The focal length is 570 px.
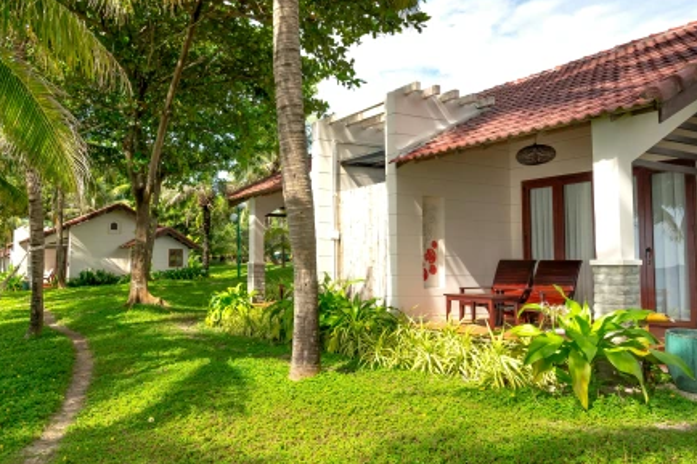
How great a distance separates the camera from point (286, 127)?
7.12 metres

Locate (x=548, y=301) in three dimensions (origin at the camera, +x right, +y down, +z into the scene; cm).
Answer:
(309, 111, 973)

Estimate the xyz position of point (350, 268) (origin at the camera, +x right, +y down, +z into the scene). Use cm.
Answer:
(-4, 73, 1136)

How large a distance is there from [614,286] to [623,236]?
1.95 feet

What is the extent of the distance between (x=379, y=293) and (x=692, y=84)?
215 inches

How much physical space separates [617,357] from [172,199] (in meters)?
34.1

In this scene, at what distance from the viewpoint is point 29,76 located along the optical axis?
6.68 metres

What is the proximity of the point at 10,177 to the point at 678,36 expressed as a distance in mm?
29573

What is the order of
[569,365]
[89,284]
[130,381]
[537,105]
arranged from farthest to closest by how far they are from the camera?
[89,284] > [537,105] > [130,381] > [569,365]

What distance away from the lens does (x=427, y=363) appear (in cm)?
777

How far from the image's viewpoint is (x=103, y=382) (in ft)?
25.0

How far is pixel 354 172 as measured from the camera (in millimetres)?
11705

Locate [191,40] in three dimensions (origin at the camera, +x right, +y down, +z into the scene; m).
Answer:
(-3.95, -4.76, 13.68)

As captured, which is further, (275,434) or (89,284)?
(89,284)

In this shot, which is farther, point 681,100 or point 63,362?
point 63,362

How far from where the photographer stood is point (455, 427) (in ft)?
18.0

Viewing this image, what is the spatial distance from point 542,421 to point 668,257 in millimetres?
5154

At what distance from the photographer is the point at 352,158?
37.9ft

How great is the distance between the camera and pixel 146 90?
15.5 metres

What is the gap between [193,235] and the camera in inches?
1710

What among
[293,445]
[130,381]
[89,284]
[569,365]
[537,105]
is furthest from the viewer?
[89,284]

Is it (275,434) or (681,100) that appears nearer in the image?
(275,434)

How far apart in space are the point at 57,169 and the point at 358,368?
4.73 metres
